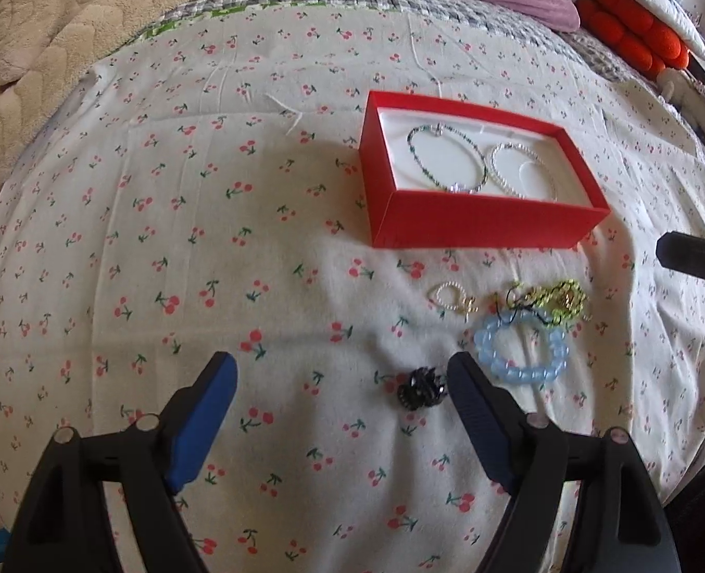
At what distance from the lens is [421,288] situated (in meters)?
0.194

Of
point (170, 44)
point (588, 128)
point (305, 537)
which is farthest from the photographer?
point (588, 128)

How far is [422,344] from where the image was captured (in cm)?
18.1

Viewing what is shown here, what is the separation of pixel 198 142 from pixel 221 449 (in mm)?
218

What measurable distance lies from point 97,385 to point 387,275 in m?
0.200

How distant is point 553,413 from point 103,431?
0.936 feet

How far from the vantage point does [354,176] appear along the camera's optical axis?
0.216 metres

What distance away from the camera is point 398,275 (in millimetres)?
194

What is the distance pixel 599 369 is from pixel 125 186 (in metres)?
0.395

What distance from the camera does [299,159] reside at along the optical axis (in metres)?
0.212

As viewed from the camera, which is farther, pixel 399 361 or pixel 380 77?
pixel 380 77

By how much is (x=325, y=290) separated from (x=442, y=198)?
0.266 feet

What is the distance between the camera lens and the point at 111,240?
183 mm

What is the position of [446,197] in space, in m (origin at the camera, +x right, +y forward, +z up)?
(0.049, 0.157, 0.046)

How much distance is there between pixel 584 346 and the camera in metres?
0.195

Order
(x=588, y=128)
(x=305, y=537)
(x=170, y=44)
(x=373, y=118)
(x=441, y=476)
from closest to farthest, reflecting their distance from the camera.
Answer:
(x=305, y=537) → (x=441, y=476) → (x=373, y=118) → (x=170, y=44) → (x=588, y=128)

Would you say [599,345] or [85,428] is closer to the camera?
[85,428]

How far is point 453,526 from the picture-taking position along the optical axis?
13.7 cm

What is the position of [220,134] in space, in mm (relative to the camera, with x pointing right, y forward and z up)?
(-104, 218, 120)

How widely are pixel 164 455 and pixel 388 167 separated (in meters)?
0.154

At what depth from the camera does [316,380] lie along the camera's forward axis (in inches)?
6.42

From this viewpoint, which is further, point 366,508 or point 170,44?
point 170,44

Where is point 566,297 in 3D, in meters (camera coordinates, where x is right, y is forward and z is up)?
(0.161, 0.203, -0.010)
